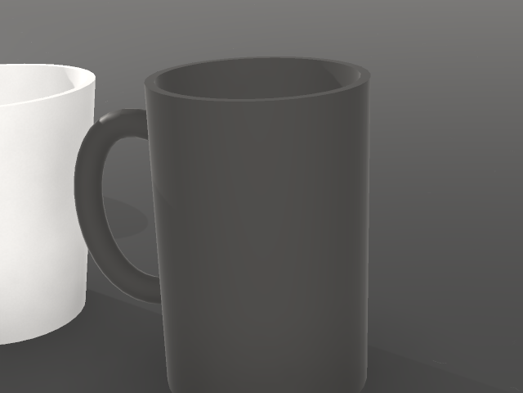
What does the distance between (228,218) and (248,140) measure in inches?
0.94

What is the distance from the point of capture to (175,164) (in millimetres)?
241

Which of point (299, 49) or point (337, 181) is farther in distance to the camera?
point (299, 49)

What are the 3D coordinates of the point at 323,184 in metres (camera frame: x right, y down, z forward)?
(0.018, -0.003, 0.237)

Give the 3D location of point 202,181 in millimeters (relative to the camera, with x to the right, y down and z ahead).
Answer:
(-17, -4, 236)

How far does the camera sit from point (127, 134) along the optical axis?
277 millimetres

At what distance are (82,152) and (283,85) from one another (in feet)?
0.240

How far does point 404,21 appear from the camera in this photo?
110.5 centimetres

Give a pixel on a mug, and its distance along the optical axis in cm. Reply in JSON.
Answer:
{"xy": [248, 221], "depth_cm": 23.6}

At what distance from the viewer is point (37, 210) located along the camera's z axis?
29.8 cm

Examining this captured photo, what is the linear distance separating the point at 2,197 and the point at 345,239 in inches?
4.81

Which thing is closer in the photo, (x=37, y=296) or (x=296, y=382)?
(x=296, y=382)

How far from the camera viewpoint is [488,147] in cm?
53.9

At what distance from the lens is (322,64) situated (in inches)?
10.99

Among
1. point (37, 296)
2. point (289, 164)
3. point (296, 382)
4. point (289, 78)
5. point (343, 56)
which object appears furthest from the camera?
point (343, 56)

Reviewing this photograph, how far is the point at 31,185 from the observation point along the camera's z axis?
29.2 cm

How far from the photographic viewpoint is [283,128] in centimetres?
22.8

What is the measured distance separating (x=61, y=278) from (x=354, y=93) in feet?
0.471
